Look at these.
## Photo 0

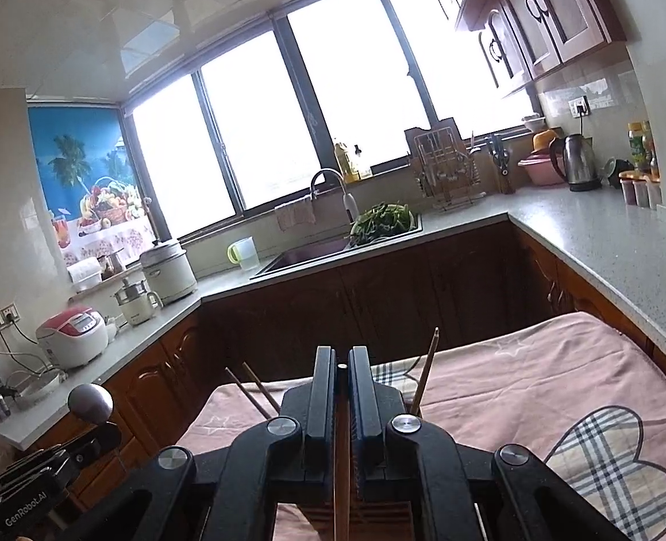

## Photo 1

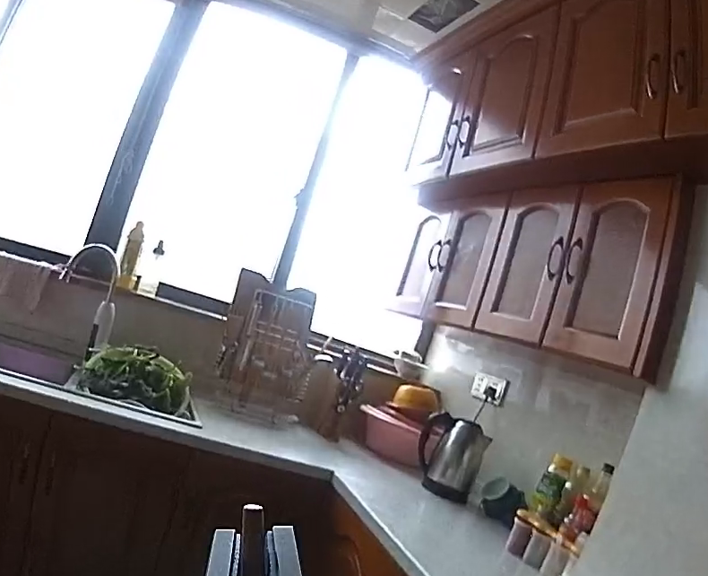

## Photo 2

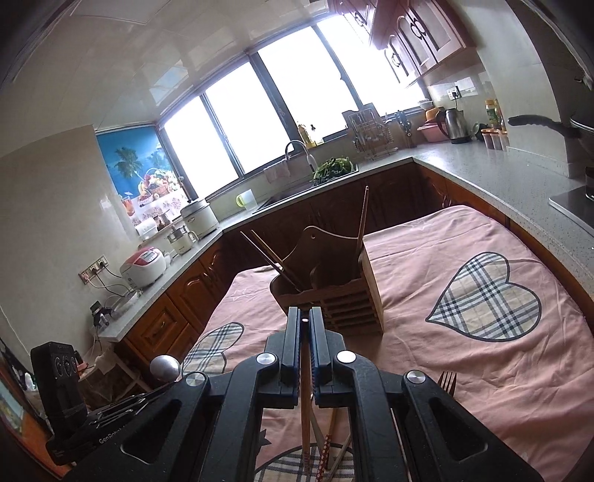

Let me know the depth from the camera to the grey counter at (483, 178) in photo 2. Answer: Around 51.1 cm
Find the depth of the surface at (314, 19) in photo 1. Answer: Around 205.1 cm
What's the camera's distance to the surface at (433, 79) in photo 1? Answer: Around 201.7 cm
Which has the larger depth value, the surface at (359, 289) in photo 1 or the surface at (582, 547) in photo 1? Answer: The surface at (359, 289) in photo 1
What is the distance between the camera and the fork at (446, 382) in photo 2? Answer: Around 20.9 cm
